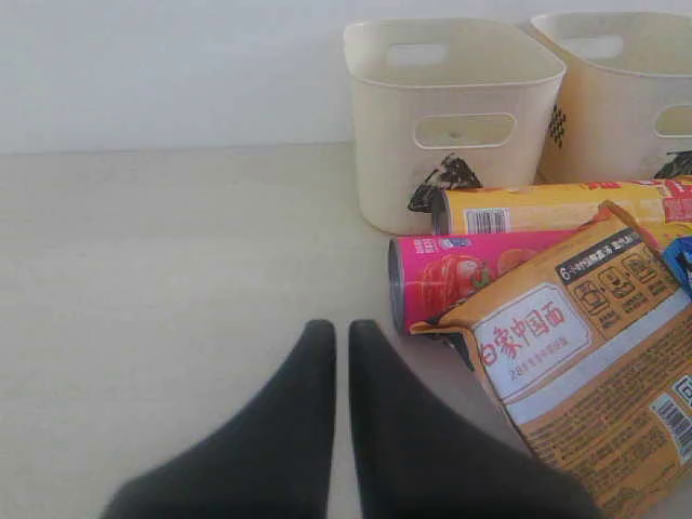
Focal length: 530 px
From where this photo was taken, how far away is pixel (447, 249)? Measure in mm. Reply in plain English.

It's 347 mm away.

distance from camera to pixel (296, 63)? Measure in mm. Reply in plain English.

643 mm from the camera.

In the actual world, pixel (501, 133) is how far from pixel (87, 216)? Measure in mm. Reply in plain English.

416 mm or so.

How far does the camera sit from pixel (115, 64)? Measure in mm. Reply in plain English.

Somewhere near 641 mm.

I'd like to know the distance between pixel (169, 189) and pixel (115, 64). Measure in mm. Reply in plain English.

Straight line: 176 mm.

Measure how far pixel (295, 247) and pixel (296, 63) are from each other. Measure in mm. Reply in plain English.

Approximately 263 mm.

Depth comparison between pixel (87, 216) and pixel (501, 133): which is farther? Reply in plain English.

Pixel (87, 216) is further.

